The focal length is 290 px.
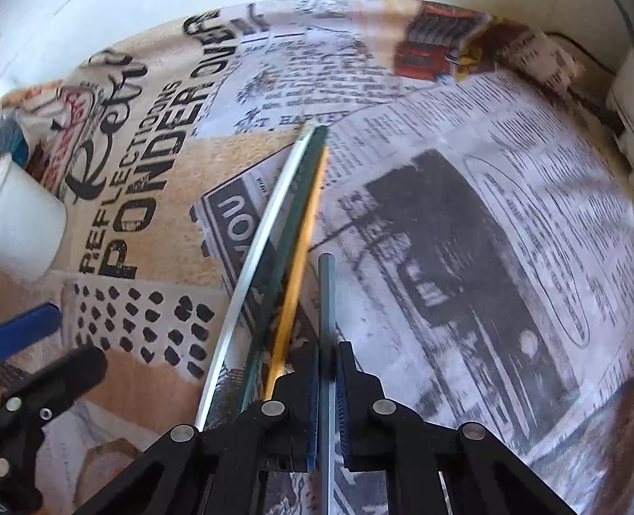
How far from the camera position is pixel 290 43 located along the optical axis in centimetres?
23.1

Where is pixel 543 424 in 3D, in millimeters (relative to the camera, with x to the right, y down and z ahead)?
(116, 81, 93)

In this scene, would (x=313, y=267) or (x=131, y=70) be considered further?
(x=131, y=70)

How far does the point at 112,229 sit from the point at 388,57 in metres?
0.26

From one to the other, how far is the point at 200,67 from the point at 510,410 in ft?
1.23

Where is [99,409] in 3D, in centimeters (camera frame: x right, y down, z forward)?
(-13.7, 9.1, 12.3)

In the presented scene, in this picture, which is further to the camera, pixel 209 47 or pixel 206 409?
pixel 209 47

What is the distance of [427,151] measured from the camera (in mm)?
156

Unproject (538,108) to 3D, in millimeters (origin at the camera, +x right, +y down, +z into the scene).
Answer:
(191, -136, 170)

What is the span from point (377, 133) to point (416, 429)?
0.16m

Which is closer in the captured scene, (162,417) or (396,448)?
(396,448)

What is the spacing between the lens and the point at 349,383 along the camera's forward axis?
88mm

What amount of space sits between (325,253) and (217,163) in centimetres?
9.9

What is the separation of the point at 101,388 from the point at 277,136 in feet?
0.65

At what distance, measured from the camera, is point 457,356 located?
0.12 metres

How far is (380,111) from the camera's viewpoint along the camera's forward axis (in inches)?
6.91

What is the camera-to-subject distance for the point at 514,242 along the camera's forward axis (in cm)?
12.9

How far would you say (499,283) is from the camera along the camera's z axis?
12.3 cm

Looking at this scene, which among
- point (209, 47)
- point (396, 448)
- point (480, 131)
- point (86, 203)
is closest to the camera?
point (396, 448)

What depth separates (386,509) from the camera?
0.300 feet

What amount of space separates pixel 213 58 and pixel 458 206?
283 millimetres

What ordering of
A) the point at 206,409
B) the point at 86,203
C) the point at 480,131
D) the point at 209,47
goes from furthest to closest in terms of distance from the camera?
the point at 209,47 → the point at 86,203 → the point at 480,131 → the point at 206,409

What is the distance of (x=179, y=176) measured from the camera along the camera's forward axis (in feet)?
0.58
